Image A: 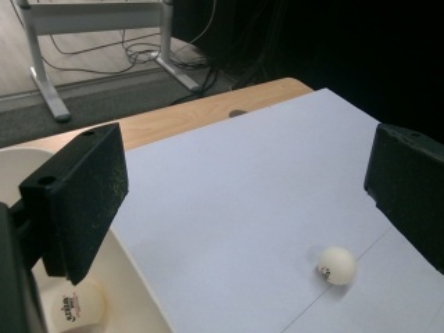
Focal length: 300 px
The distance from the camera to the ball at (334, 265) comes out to 31.1 centimeters.
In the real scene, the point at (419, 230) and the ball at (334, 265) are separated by 25.1 centimeters, point to point.
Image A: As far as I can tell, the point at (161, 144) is 45.4 centimeters from the camera.
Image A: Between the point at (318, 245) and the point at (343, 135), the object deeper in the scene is the point at (343, 135).
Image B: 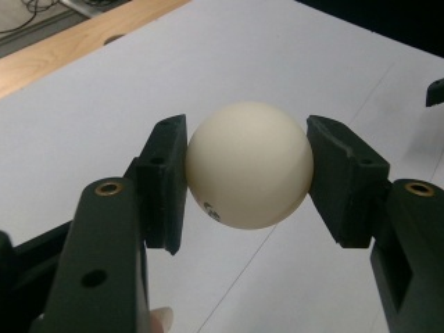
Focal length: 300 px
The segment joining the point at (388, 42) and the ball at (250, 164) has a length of 43.8 centimeters.
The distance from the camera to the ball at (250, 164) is 9.7 centimeters.
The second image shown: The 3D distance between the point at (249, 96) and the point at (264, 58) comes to 8.0 centimeters.
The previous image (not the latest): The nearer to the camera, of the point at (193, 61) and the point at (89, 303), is the point at (89, 303).
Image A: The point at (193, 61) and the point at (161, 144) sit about 192.8 centimeters from each other.
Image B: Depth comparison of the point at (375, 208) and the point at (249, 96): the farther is the point at (249, 96).
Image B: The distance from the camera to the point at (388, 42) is 42.5 centimeters.
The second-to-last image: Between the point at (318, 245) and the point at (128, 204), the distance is 23.7 centimeters.
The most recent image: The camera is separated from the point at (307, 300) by 21.1 centimeters.
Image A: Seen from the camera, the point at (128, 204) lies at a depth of 36.2 centimeters.
